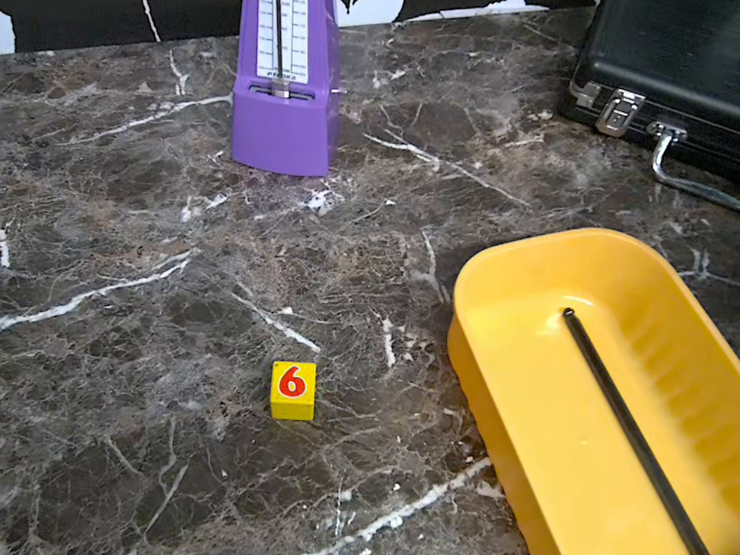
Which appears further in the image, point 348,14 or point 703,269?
point 348,14

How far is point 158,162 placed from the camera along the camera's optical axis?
1.546 feet

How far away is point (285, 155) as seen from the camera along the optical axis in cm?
46.6

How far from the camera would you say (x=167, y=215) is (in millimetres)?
438

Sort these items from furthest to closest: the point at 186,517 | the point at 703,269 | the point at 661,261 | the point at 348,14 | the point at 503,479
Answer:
the point at 348,14
the point at 703,269
the point at 661,261
the point at 503,479
the point at 186,517

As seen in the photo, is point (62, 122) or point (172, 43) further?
point (172, 43)

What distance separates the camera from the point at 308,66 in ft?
1.412

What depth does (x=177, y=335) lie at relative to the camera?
37.4 centimetres

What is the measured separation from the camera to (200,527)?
30.1 cm

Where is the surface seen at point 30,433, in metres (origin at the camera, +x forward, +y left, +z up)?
(0.320, 0.230, -0.099)

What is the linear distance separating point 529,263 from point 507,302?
1.32 inches

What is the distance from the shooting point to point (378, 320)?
0.401 meters

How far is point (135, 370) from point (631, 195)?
0.454 meters

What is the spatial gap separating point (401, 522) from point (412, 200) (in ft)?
0.861

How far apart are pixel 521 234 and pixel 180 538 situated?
1.150 feet

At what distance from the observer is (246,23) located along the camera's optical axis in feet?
1.367

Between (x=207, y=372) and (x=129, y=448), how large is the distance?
0.070m

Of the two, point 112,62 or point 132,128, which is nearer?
point 132,128

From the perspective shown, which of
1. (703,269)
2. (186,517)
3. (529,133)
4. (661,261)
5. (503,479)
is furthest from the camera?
(529,133)

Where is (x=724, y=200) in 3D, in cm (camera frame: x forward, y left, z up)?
(50.5, -31.7, 6.2)

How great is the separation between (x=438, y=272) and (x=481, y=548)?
200 mm

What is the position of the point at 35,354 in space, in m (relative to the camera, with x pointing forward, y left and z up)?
(0.352, 0.244, -0.053)

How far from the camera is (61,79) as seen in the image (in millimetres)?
523
